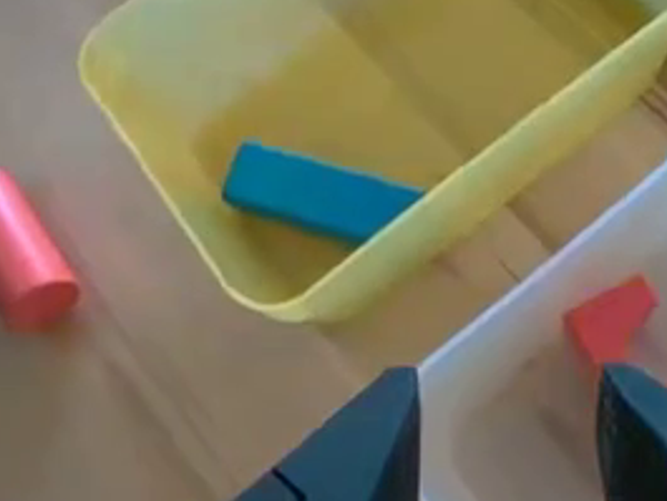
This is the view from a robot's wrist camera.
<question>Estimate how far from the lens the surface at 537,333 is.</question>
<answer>11.3in</answer>
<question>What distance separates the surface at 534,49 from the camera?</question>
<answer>12.8in</answer>
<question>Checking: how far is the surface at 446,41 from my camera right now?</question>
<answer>13.3in</answer>
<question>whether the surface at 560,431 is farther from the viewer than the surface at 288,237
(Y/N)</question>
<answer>N</answer>
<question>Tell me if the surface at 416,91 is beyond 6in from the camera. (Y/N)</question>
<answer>Y</answer>
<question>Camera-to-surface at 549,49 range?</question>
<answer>12.7in</answer>
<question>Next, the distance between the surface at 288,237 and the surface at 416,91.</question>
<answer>3.1in</answer>
